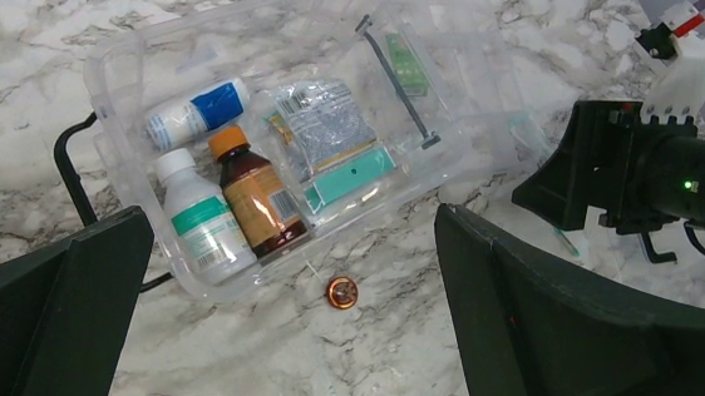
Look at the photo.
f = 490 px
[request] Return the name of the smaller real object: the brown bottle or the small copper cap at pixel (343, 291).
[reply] The small copper cap.
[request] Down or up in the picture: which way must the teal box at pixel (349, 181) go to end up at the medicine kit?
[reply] Up.
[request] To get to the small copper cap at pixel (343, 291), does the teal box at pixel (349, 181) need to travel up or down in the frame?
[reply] Down.
